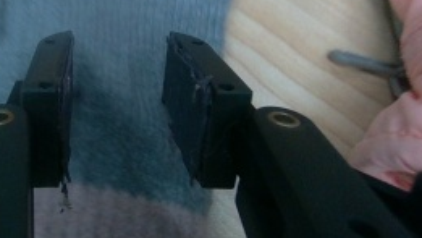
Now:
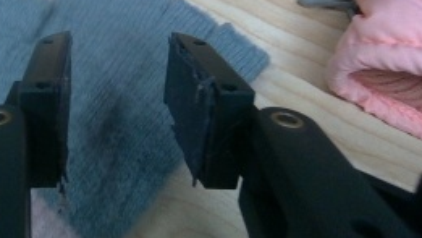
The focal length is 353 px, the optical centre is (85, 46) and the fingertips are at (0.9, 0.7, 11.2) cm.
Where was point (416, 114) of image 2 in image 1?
out of view
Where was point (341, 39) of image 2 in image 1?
[380, 117]
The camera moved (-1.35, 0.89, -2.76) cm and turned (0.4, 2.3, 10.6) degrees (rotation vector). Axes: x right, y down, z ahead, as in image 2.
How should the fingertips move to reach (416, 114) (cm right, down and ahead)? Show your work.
Match in image 1: out of view, so can't triangulate
Depth ≈ 13.3 cm
Right of the camera = (x - centre x) * depth / focal length = (416 - 85) * 13.3 / 353 = 12.5 cm
Down from the camera = (y - centre y) * depth / focal length = (114 - 46) * 13.3 / 353 = 2.6 cm
Offset = (right, down, depth) - fingertips = (12.5, 2.6, 13.3) - (0.9, 0.7, 11.2) = (11.6, 1.9, 2.1) cm
Between the fingers? no
